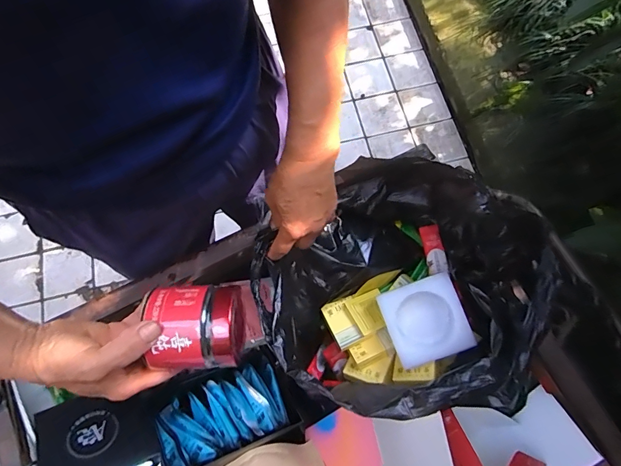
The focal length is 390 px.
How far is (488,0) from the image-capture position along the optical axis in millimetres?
1435

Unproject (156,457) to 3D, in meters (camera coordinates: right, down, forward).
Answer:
(-0.171, 0.251, 0.435)

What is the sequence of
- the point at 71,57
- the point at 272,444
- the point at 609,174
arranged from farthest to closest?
the point at 609,174 → the point at 272,444 → the point at 71,57

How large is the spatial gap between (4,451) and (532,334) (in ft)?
2.096

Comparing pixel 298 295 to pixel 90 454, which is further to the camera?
pixel 298 295

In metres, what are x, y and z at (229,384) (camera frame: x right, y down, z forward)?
(-0.112, 0.211, 0.543)

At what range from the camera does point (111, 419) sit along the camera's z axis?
1.409 ft

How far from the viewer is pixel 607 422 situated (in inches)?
18.12

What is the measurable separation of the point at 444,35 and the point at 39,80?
5.081ft

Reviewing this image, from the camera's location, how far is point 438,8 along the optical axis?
4.849 ft

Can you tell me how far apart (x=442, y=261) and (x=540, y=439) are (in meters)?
0.254

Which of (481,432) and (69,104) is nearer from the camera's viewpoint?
(69,104)

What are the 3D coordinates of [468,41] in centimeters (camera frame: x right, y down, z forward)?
(57.6, -70.1, 142.3)

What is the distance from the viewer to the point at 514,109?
1.315m

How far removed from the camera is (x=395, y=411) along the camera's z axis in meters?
0.401

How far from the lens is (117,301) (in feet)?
1.692

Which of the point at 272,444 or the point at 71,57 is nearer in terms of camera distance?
the point at 71,57

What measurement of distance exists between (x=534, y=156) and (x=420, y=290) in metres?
1.241

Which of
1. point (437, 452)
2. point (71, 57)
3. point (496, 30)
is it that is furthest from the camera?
point (496, 30)

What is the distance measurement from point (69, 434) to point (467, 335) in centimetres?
47.1

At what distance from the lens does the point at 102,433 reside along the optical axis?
419mm

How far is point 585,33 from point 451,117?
45.4 centimetres

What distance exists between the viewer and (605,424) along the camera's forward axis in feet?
1.510
